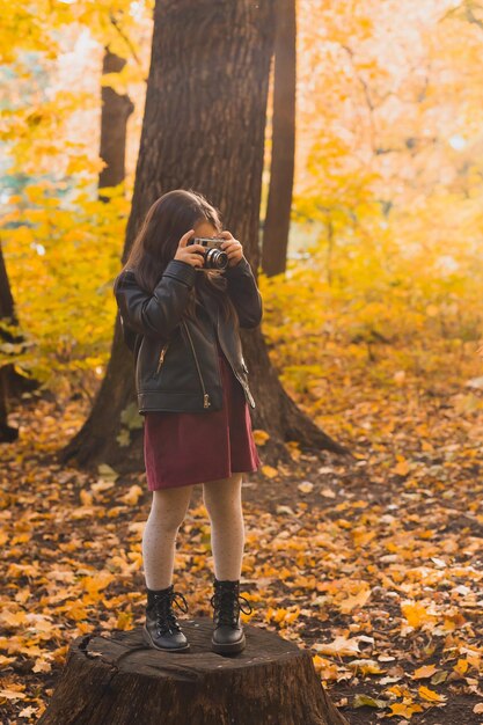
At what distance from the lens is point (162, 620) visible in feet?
10.3

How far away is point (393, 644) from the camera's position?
4062 mm

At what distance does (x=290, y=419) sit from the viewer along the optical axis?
7090mm

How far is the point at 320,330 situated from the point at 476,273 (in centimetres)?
217

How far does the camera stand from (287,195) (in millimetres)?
10656

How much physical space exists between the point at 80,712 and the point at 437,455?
497cm

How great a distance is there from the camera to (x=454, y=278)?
10.2 m

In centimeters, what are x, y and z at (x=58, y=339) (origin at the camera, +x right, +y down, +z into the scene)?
(-171, -21, 809)

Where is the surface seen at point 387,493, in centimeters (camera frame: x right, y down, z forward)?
(109, 98, 647)

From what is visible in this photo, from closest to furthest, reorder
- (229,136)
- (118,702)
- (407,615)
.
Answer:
(118,702) < (407,615) < (229,136)

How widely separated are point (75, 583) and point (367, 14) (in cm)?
1093

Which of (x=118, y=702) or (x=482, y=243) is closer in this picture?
(x=118, y=702)

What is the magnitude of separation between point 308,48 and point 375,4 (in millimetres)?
1219

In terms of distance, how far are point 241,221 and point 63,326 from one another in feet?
7.39

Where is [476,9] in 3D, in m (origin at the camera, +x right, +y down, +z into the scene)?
(1.34, -2.01, 4.94)

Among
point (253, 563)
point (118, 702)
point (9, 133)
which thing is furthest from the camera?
point (9, 133)

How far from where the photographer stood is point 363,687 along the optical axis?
3.67 m

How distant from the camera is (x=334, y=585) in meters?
4.80

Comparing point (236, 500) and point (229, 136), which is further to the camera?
point (229, 136)

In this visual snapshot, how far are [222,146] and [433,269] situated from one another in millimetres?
5314

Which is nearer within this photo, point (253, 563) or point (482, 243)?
point (253, 563)

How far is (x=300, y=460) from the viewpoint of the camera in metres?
6.91

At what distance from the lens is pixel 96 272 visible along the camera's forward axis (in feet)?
26.1
